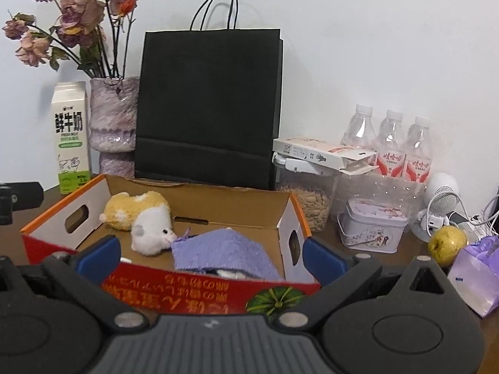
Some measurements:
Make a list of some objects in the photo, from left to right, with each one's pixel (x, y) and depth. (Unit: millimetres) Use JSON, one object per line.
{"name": "dried rose", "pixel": [14, 29], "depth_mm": 450}
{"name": "dried rose", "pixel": [32, 51], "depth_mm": 406}
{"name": "milk carton", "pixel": [69, 103], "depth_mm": 488}
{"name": "plush hamster toy", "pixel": [147, 215], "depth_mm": 380}
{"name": "black paper bag", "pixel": [209, 105], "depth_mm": 445}
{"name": "purple cloth", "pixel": [224, 248], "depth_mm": 321}
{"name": "red cardboard box", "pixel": [275, 220], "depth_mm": 450}
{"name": "clear plastic food container", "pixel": [314, 185], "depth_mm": 435}
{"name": "plastic water bottle", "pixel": [360, 133], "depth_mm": 450}
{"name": "plastic water bottle", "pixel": [389, 141], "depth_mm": 436}
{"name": "plastic water bottle", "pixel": [418, 148], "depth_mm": 407}

